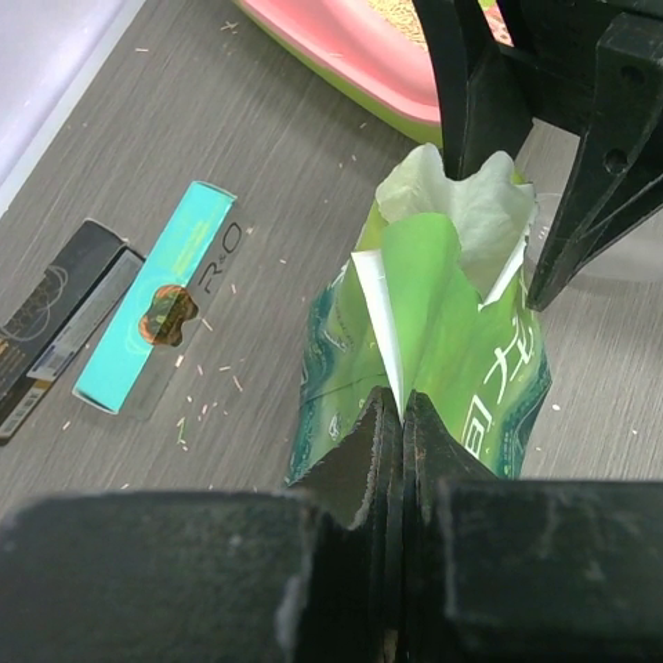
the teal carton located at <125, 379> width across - 6 cm
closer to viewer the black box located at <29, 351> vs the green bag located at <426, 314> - the green bag
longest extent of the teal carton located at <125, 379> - 19 cm
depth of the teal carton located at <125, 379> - 39 cm
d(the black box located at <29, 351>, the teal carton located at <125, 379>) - 8 cm
